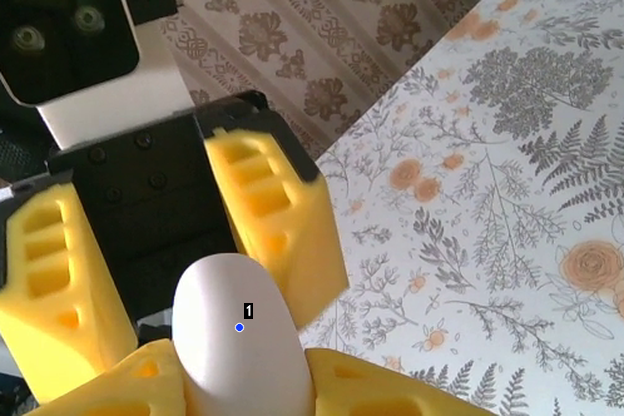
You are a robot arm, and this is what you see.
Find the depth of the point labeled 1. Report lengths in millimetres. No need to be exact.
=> 78
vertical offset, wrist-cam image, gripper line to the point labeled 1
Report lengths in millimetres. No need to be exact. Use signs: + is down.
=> -19
